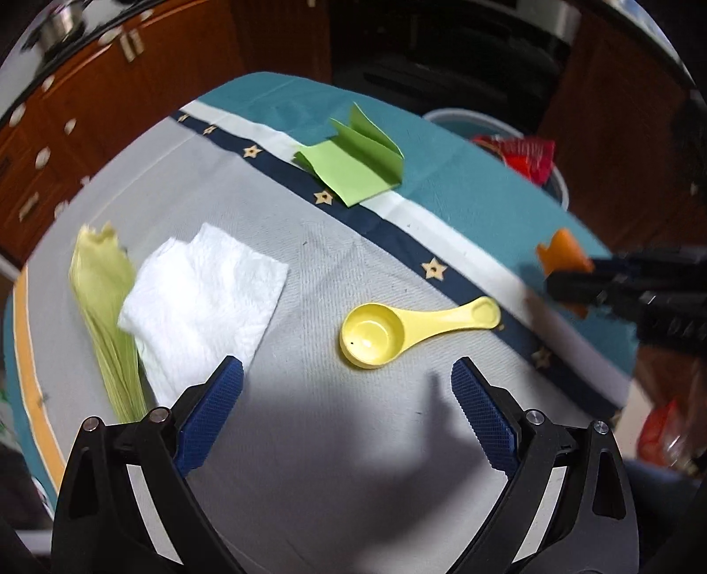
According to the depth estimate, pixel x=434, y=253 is 16.4cm from the camera.
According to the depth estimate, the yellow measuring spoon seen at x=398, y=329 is 13.3cm from the camera.
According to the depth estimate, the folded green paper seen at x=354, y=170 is 19.3cm from the camera.
